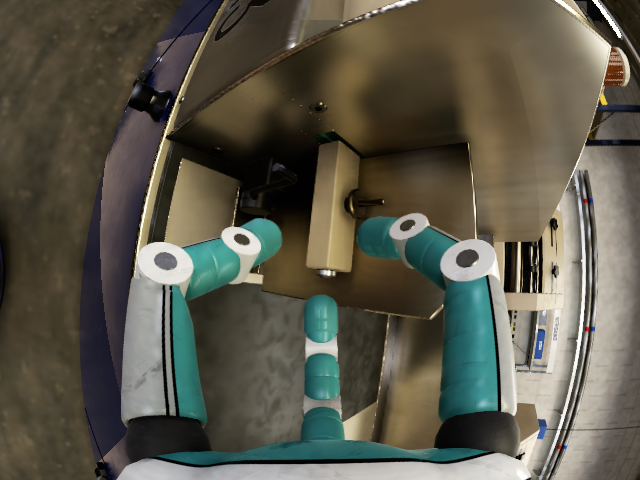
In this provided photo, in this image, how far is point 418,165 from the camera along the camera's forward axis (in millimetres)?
234

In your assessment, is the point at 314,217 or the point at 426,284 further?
the point at 314,217

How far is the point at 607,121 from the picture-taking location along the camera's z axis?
108.97 inches

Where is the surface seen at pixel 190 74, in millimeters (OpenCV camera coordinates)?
(-160, -204, 278)

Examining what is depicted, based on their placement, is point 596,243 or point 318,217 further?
point 596,243

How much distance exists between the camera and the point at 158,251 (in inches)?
2.91

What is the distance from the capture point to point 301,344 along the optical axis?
41.5 centimetres

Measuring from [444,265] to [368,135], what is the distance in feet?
0.62

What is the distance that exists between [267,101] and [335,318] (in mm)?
167

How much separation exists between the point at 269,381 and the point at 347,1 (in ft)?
1.54

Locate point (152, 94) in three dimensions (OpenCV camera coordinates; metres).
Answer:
(-0.234, -0.203, 0.306)

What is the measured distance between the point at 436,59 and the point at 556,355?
4.99 meters

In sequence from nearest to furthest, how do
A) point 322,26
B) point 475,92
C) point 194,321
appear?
1. point 475,92
2. point 322,26
3. point 194,321

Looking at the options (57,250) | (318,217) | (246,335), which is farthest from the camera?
(57,250)

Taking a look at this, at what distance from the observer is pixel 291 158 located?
0.30m

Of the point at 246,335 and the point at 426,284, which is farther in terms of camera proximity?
the point at 246,335

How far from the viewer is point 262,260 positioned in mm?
114

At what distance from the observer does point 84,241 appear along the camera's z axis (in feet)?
2.54

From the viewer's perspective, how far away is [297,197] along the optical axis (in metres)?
0.29

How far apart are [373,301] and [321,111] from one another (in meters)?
0.17

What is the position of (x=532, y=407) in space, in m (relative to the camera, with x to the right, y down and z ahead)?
(1.320, 1.041, 1.160)

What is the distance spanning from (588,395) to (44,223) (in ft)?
19.79

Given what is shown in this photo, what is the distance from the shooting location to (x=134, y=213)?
299 millimetres
